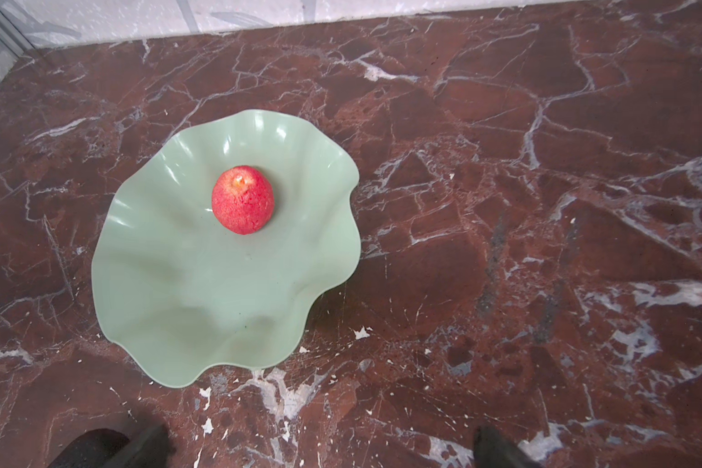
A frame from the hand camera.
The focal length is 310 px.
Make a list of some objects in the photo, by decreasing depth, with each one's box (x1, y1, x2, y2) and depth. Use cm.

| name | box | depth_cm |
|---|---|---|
| green wavy bowl | [92, 110, 361, 387] | 29.0 |
| red apple | [211, 166, 275, 235] | 26.8 |

